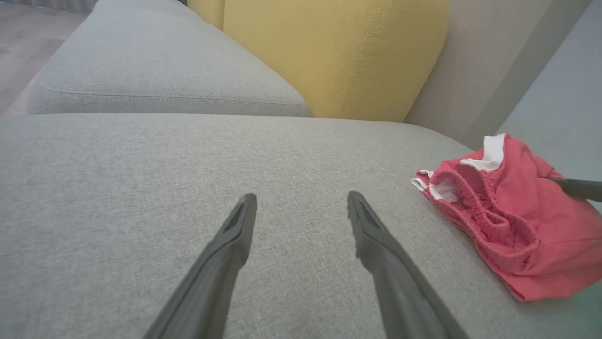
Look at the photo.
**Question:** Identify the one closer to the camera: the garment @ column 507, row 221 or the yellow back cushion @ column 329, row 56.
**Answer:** Between the garment @ column 507, row 221 and the yellow back cushion @ column 329, row 56, the one closer to the camera is the garment.

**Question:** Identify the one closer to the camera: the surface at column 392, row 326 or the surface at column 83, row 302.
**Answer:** Between the surface at column 392, row 326 and the surface at column 83, row 302, the one closer to the camera is the surface at column 392, row 326.

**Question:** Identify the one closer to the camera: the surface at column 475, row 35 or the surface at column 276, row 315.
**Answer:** Between the surface at column 475, row 35 and the surface at column 276, row 315, the one closer to the camera is the surface at column 276, row 315.

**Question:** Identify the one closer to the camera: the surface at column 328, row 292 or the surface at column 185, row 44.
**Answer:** Between the surface at column 328, row 292 and the surface at column 185, row 44, the one closer to the camera is the surface at column 328, row 292.

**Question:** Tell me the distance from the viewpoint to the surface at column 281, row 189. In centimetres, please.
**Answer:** From the look of it, the surface at column 281, row 189 is 20.2 cm from the camera.

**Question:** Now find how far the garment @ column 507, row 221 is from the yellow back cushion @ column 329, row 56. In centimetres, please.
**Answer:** Measured in 3D, the distance from the yellow back cushion @ column 329, row 56 to the garment @ column 507, row 221 is 53.4 cm.

